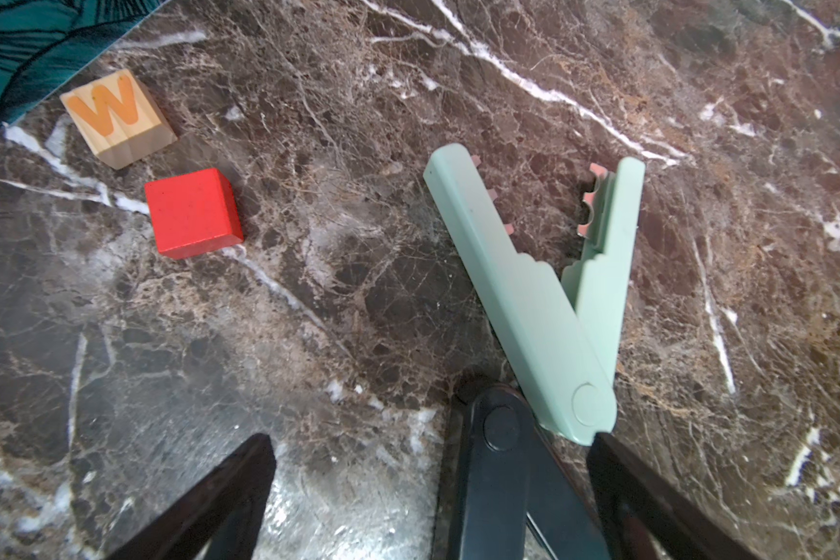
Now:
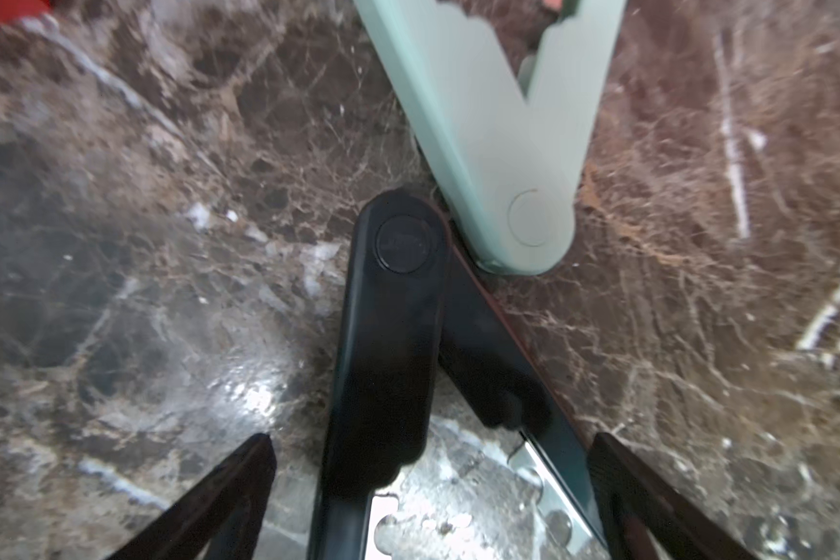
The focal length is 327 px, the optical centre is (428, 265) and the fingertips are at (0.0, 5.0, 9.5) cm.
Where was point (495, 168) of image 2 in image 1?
[560, 368]
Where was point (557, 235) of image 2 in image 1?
[605, 417]
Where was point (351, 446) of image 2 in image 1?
out of view
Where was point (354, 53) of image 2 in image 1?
[446, 263]
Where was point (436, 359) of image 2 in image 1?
[526, 518]
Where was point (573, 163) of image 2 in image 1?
[610, 358]
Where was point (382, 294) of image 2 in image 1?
[489, 468]
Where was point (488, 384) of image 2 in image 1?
[561, 535]
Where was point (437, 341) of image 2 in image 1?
[526, 503]
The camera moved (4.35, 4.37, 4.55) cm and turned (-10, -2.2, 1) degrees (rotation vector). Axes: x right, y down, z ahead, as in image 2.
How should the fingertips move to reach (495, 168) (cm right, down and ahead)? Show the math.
In image 1: (560, 368)
Lens distortion: small, but non-square pixels can throw off triangulation
Estimated depth ≈ 10.0 cm
Right of the camera ≈ 2.1 cm
Down from the camera ≈ -2.8 cm
Offset = (right, down, depth) - fingertips = (2.1, -2.8, 10.0) - (0.0, 5.0, 9.5) = (2.1, -7.8, 0.5) cm
Between the fingers? no
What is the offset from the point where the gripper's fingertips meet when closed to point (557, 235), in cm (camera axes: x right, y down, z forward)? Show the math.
In image 1: (605, 417)
Lens distortion: small, but non-square pixels can throw off triangulation
Estimated depth ≈ 10.2 cm
Right of the camera = (x - centre x) × depth / focal length = (557 - 428) × 10.2 / 327 = 4.0 cm
Down from the camera = (y - centre y) × depth / focal length = (235 - 265) × 10.2 / 327 = -0.9 cm
Offset = (right, down, depth) - fingertips = (4.0, -0.9, 10.2) - (0.0, 5.0, 9.5) = (4.0, -5.9, 0.7) cm
Between the fingers? no
